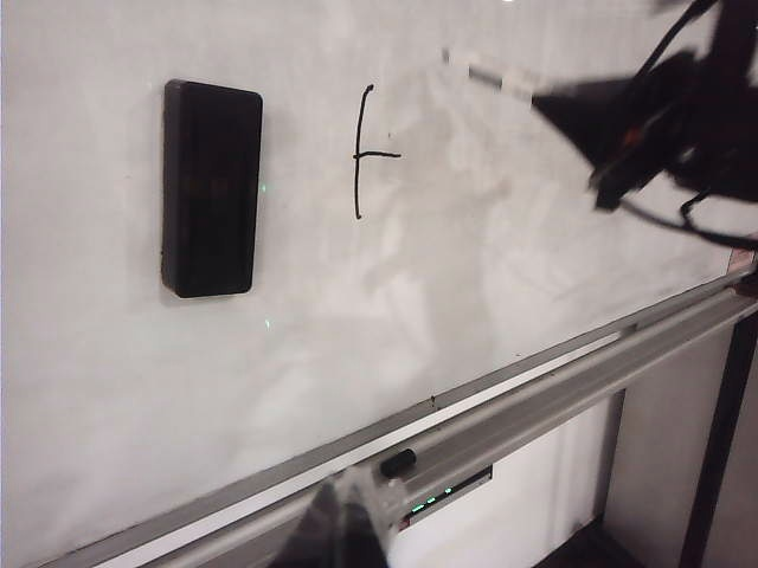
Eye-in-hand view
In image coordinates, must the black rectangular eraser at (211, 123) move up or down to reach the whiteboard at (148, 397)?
Down.
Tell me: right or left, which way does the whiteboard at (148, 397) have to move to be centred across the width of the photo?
Right.
